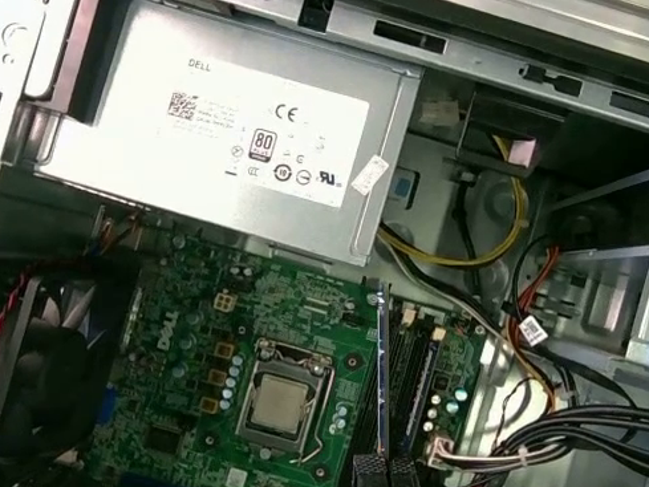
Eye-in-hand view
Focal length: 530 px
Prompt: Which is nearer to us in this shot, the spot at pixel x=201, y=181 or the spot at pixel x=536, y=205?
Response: spot at pixel x=201, y=181

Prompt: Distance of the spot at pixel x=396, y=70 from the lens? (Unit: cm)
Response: 20.6

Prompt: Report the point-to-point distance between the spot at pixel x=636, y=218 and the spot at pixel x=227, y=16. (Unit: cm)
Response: 19.3

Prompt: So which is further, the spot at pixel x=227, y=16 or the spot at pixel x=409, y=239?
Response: spot at pixel x=409, y=239

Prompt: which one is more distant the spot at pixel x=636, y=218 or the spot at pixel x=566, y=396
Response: spot at pixel x=566, y=396

